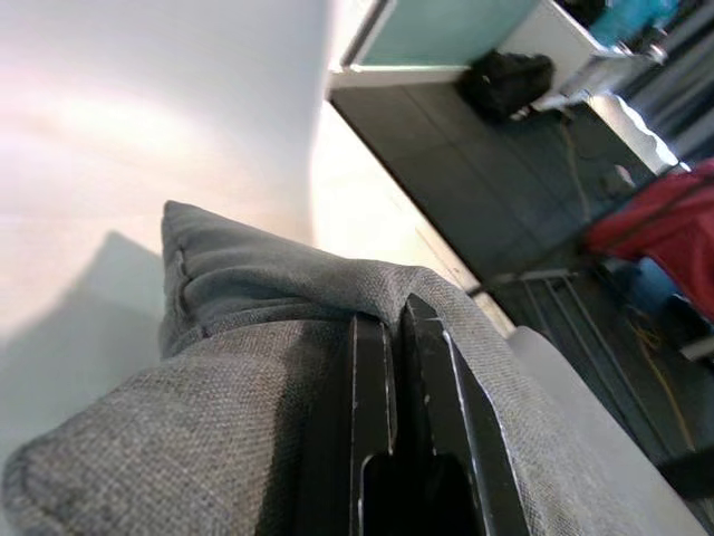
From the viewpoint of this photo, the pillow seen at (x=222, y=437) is 7.0cm away.
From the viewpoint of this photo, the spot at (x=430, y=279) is 12.5cm away.
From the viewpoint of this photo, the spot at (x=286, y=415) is 8.1cm away.
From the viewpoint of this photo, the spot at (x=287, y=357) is 9.4cm away.
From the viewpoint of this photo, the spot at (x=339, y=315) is 11.1cm away.
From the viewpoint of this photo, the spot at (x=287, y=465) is 7.5cm away.
